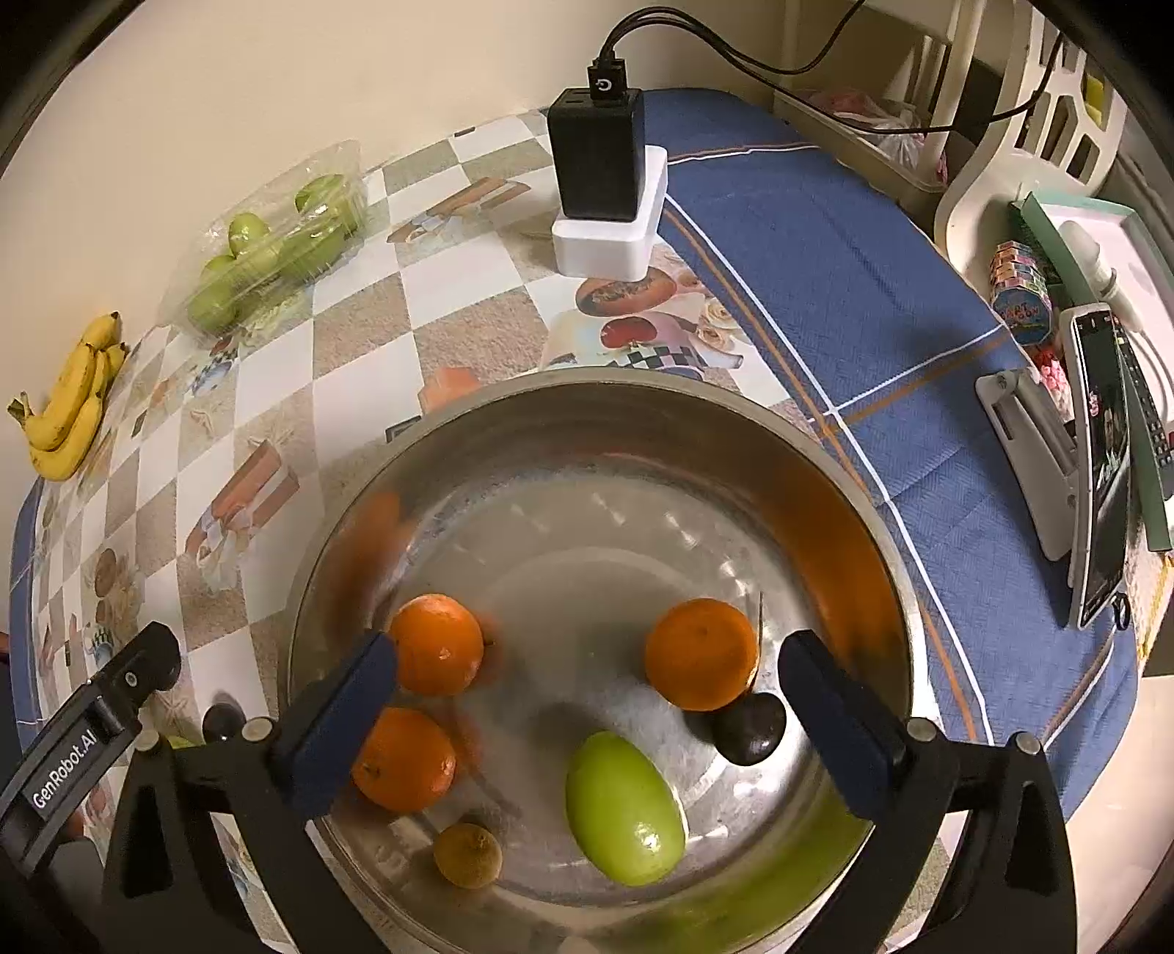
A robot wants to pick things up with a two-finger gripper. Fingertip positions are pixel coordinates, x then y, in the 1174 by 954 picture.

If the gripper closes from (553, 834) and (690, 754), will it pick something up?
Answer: Yes

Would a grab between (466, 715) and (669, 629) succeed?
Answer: No

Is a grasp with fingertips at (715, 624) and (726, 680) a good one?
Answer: No

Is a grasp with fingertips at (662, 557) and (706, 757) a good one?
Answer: Yes

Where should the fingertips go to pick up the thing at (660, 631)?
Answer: [[683, 736], [702, 574]]

